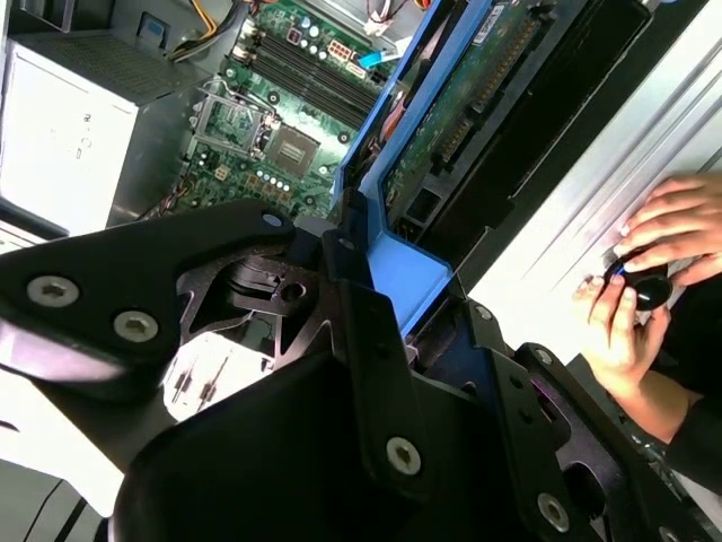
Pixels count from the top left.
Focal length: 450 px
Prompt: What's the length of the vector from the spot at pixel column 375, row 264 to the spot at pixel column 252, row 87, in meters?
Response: approximately 0.341 meters

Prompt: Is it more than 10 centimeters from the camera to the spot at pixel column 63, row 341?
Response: no

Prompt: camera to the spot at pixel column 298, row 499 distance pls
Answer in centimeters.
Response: approximately 6.0 centimeters

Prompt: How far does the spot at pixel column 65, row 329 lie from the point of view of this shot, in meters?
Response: approximately 0.062 meters

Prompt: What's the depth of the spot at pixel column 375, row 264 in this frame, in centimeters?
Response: approximately 13.3 centimeters

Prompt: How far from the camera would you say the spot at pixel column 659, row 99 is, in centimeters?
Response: approximately 41.7 centimeters

